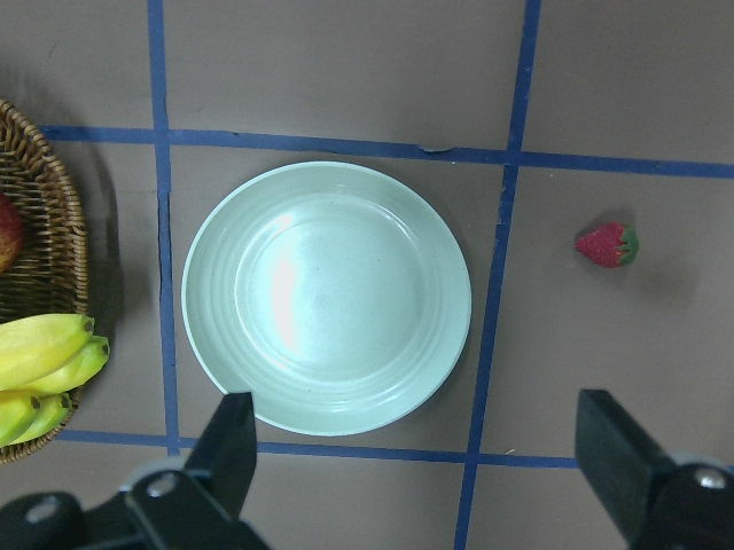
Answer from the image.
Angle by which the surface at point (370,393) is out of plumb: 69 degrees
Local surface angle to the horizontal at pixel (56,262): 32 degrees
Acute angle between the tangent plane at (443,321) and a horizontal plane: 24 degrees
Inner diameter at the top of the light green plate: 18.9 centimetres
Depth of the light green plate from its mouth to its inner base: 1.8 centimetres
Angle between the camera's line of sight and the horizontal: 74 degrees
